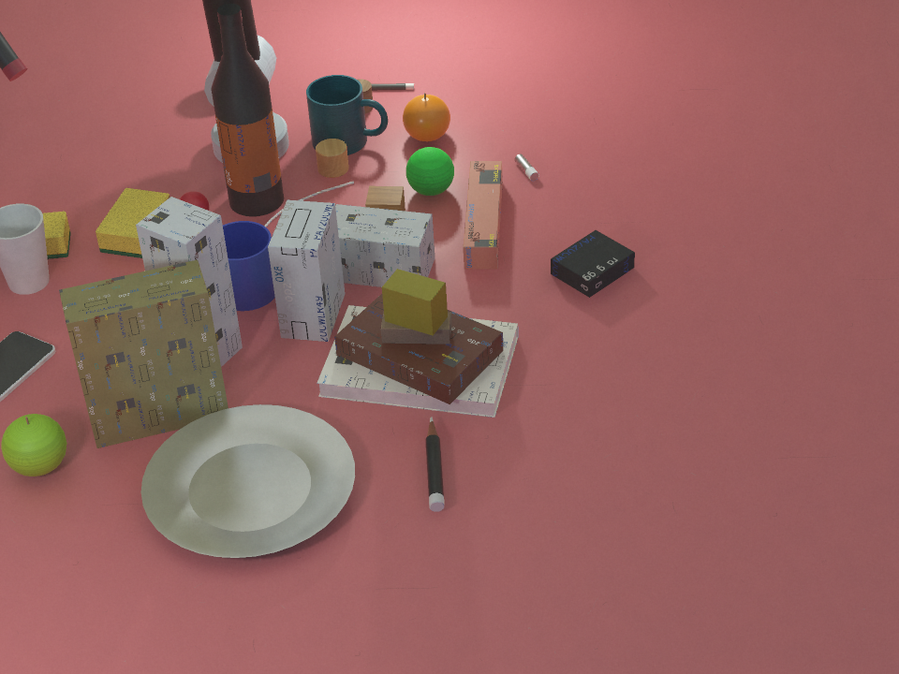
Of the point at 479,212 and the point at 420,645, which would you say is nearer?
the point at 420,645

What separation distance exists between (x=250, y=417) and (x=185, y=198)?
42.6 cm

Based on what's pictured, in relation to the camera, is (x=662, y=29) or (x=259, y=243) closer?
(x=259, y=243)

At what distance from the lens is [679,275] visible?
89.40 inches

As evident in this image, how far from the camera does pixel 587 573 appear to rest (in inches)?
74.59

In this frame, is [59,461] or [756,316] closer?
[59,461]

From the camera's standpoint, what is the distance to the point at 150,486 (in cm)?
200.2

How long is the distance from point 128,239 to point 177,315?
1.248 feet

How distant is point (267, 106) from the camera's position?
7.611 feet

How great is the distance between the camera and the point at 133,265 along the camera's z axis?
2.340 m

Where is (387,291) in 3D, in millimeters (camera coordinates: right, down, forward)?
(-73, -54, 2073)

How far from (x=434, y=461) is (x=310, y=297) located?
0.938ft

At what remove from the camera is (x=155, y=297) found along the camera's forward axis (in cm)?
197.7

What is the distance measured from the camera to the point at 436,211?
2.400 m

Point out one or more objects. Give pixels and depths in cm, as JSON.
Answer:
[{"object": "cylinder", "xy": [331, 157], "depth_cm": 244.7}, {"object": "box", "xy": [592, 263], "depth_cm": 225.5}]

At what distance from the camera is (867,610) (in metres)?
1.838

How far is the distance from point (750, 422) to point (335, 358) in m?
0.503

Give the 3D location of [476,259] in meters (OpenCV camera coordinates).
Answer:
(0.035, -0.100, 2.289)
